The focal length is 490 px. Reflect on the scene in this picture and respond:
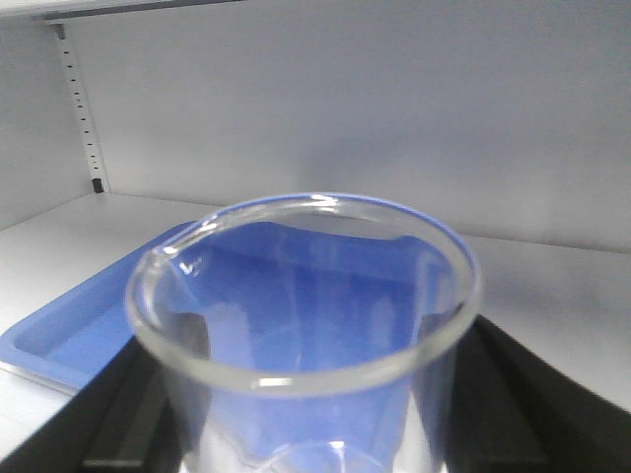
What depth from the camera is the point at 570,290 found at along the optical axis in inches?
17.83

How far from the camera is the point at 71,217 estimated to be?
0.714m

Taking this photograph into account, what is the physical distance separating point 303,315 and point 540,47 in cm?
41.7

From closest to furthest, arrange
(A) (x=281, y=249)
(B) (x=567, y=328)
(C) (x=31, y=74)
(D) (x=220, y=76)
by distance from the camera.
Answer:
(A) (x=281, y=249) < (B) (x=567, y=328) < (D) (x=220, y=76) < (C) (x=31, y=74)

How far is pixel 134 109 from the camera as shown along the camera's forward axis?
28.12 inches

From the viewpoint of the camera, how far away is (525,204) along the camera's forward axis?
52.6 cm

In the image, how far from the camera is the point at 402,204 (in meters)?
0.578

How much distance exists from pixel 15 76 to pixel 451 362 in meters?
0.763

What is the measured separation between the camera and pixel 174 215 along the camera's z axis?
2.261 ft

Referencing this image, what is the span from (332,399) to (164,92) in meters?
0.672

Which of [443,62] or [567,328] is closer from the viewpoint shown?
[567,328]

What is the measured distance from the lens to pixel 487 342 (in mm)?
93

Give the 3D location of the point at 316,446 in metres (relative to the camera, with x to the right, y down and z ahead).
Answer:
(0.000, 0.037, 0.080)

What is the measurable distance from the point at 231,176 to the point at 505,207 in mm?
362

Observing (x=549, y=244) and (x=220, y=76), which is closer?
(x=549, y=244)

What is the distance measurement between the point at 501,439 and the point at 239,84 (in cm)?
59.9

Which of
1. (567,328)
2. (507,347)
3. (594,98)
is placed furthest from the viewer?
(594,98)

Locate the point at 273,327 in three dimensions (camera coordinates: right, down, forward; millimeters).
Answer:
(-12, 32, 144)

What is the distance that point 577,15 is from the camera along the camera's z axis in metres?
0.441

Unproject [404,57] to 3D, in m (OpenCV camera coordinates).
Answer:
(0.096, -0.174, 0.521)

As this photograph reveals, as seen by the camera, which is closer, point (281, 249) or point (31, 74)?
point (281, 249)

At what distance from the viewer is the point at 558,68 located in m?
0.464

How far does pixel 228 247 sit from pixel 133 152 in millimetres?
686
